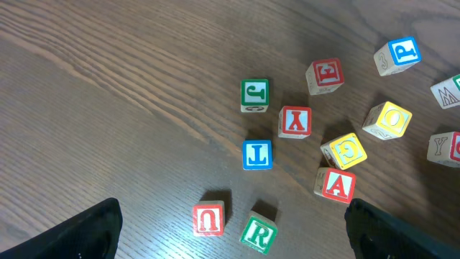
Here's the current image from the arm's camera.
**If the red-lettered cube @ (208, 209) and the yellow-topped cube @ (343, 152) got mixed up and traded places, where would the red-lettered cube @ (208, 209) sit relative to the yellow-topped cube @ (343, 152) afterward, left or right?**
right

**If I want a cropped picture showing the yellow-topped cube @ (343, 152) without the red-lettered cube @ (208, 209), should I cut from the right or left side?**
left

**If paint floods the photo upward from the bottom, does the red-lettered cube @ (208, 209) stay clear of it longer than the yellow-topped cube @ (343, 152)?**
no

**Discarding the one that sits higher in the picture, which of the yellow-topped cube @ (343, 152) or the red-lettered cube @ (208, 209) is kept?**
the red-lettered cube

